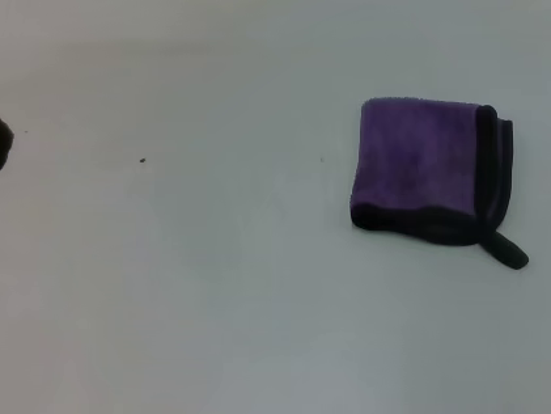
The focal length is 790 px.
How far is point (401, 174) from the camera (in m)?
0.57
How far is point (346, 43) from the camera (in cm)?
66.0
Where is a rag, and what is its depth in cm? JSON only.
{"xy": [427, 168], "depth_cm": 56.8}
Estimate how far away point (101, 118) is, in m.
0.61
